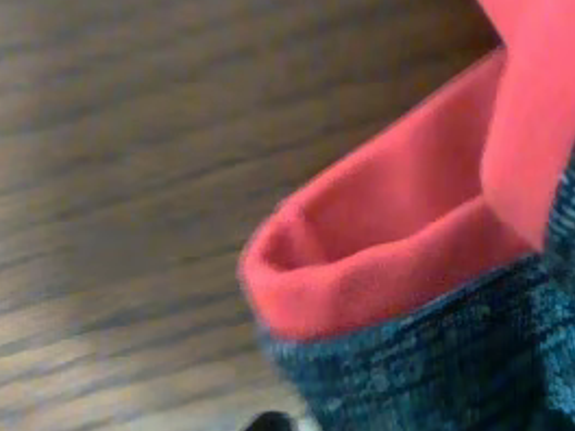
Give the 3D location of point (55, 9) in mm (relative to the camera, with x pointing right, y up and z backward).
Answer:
(-33, 30, -107)

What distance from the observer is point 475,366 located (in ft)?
0.29

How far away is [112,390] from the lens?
0.393 feet

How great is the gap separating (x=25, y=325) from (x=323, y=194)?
0.06 meters

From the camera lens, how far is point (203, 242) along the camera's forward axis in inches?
4.38

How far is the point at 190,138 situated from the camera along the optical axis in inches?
4.25

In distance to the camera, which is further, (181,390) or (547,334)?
(181,390)

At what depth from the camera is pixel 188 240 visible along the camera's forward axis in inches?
4.40

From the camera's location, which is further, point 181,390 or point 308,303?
point 181,390

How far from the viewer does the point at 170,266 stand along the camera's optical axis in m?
0.11

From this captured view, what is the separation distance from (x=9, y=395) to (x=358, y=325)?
0.07 meters

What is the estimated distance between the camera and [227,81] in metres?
0.10

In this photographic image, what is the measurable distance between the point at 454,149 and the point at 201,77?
3.9cm

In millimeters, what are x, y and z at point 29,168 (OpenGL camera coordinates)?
(-38, 7, -114)

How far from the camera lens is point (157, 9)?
0.343ft

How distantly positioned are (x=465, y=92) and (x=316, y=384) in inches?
1.64

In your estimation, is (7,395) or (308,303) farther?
(7,395)

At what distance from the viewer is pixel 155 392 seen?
11.9cm

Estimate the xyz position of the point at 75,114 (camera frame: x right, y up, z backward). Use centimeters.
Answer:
(-3.1, 1.5, -11.0)

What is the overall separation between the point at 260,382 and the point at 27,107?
54 millimetres

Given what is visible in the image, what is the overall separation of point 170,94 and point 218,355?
41mm
